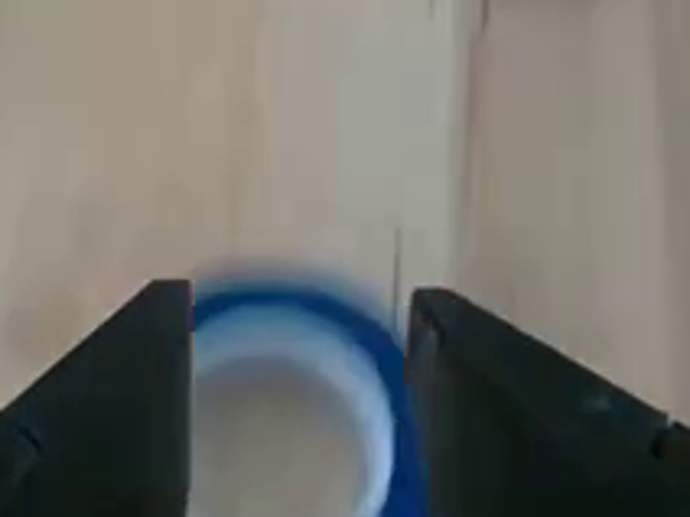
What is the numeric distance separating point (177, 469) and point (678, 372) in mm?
149

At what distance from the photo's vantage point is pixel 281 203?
222 millimetres

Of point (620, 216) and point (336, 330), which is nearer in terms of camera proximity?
point (336, 330)

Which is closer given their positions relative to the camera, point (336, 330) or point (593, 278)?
point (336, 330)

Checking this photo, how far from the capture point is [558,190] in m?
0.23

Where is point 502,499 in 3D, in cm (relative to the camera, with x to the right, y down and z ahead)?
(1.1, 1.8, 8.4)

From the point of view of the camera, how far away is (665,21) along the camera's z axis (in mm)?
245

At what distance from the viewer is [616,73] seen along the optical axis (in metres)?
0.24

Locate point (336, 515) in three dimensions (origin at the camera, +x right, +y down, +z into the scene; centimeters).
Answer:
(-0.2, 4.7, 20.1)

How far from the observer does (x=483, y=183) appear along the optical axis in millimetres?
228

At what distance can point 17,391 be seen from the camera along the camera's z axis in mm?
203

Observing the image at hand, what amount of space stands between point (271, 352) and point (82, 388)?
0.11 m

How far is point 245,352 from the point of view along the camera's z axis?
188 mm

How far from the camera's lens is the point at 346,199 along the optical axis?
22.3cm

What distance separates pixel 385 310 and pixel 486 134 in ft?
0.15

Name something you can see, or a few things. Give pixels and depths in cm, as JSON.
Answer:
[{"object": "blue tape roll", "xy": [291, 473], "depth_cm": 20.3}]

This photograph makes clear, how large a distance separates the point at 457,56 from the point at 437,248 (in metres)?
0.05
